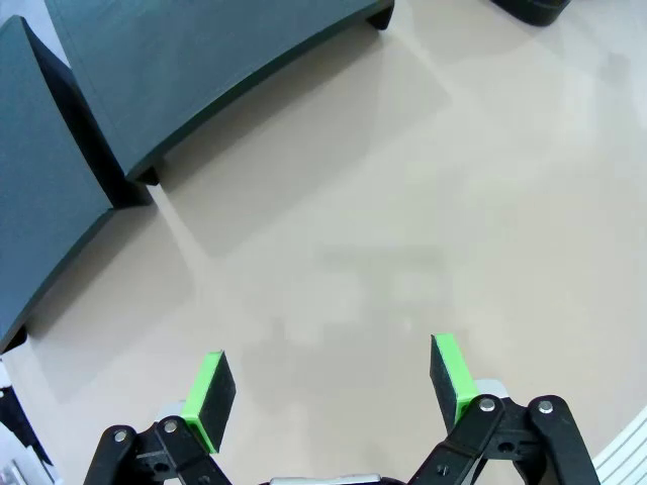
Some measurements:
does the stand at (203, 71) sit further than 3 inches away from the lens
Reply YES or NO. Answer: YES
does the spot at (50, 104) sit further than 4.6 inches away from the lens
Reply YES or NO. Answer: YES
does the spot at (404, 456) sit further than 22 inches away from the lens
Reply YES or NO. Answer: NO
